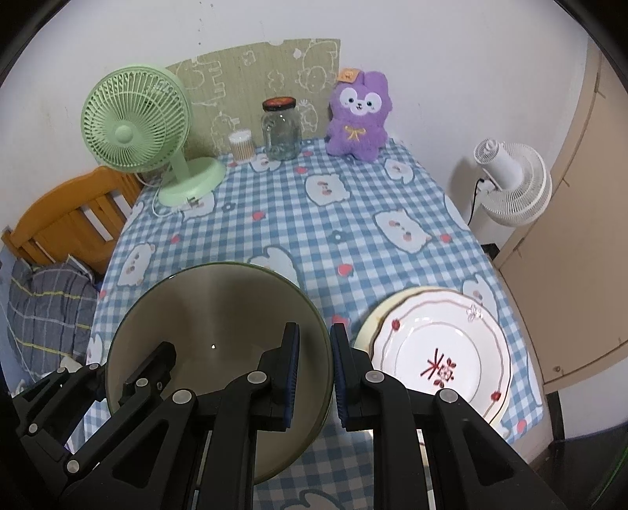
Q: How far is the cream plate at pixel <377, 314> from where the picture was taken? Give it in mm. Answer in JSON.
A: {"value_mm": 257}
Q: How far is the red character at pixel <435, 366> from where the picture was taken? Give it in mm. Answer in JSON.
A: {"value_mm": 232}
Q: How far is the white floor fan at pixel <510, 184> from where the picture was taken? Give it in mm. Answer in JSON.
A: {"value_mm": 500}
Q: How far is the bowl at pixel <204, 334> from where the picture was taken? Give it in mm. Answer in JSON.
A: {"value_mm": 147}
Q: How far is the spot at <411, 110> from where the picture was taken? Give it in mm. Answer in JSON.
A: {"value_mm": 513}
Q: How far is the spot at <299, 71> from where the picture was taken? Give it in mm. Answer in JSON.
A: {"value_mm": 410}
